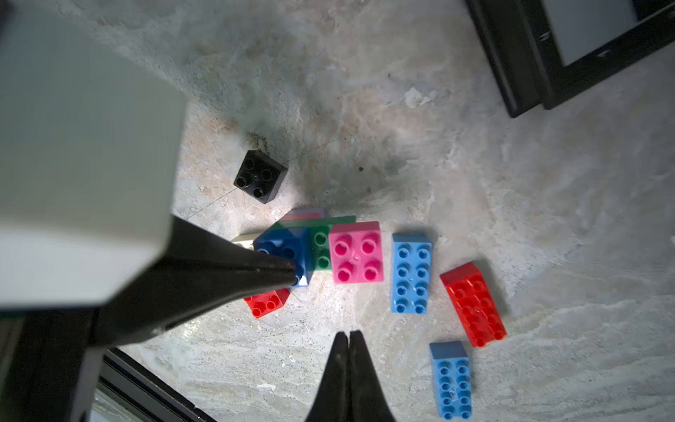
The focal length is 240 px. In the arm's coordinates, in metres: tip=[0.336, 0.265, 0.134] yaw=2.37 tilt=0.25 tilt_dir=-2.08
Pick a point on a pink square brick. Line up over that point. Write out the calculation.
Pink square brick: at (354, 239)
Spot straight below the gripper: (350, 278)
Offset right in the image ≈ 0.002 m
Offset up in the image ≈ 0.023 m
Image right, in the arm's axes = (cos(yaw), sin(yaw)) = (cos(2.37), sin(2.37)) = (-0.717, 0.697)
Image up, in the arm's axes = (-sin(yaw), cos(yaw)) = (-0.697, -0.717)
Move = offset right · image right + offset up · image up = 0.002 · (-0.717, 0.697) + 0.023 · (-0.697, -0.717) = (-0.017, -0.015) m
Target = tip + move = (0.336, 0.265) + (-0.017, -0.015) = (0.319, 0.250) m
Distance to move = √((-0.017)² + (-0.015)²) = 0.023 m
Lined up before the move (within 0.02 m)? 0.023 ≥ 0.02, so no
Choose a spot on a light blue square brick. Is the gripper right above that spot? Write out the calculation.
Light blue square brick: at (413, 248)
Spot straight below the gripper: (350, 278)
Offset right in the image ≈ 0.051 m
Offset up in the image ≈ -0.004 m
Image right, in the arm's axes = (cos(yaw), sin(yaw)) = (cos(2.37), sin(2.37)) = (-0.717, 0.697)
Image up, in the arm's axes = (-sin(yaw), cos(yaw)) = (-0.697, -0.717)
Move = offset right · image right + offset up · image up = 0.051 · (-0.717, 0.697) + (-0.004) · (-0.697, -0.717) = (-0.034, 0.038) m
Target = tip + move = (0.336, 0.265) + (-0.034, 0.038) = (0.302, 0.303) m
Distance to move = √((-0.034)² + 0.038²) = 0.051 m
Lined up (within 0.02 m)? 0.051 ≥ 0.02, so no
